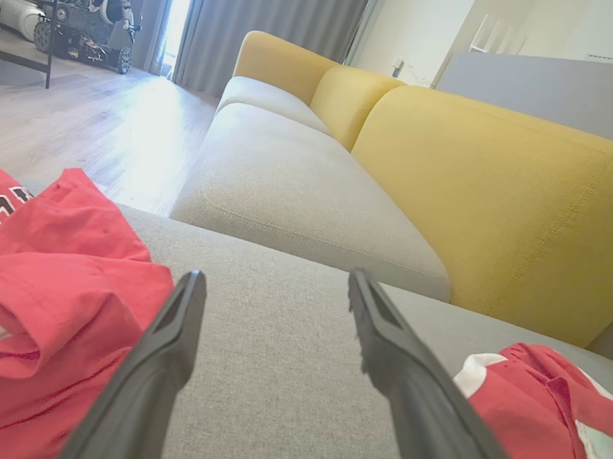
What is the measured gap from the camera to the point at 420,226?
3.253 ft

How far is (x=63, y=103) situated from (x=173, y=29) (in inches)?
78.04

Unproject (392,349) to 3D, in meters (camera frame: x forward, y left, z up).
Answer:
(0.077, -0.018, -0.026)

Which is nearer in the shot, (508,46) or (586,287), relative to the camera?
(586,287)

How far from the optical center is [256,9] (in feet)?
10.840

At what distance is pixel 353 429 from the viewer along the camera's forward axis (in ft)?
0.819

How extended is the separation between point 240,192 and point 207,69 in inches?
127.50

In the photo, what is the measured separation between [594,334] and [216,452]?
88.6 cm

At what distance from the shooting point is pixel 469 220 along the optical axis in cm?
83.0

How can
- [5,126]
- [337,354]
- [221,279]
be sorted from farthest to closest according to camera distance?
1. [5,126]
2. [221,279]
3. [337,354]

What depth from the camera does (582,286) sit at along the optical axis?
70.8cm

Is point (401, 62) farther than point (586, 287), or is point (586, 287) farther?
point (401, 62)

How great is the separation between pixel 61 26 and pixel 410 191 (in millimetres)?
2900

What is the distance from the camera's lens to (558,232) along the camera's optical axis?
66.5 centimetres

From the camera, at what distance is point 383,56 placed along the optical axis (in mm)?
2603

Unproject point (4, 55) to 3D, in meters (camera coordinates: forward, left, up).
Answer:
(1.727, 1.545, 0.905)

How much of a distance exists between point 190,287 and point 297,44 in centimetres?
380.6

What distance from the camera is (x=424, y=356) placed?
0.074 metres

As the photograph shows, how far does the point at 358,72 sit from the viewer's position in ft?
6.798

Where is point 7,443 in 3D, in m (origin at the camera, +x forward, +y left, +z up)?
(0.142, 0.134, -0.097)

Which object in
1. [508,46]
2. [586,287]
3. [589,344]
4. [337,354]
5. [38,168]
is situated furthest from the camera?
[508,46]

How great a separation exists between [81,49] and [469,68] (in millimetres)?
2693

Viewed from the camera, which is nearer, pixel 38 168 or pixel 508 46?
pixel 38 168
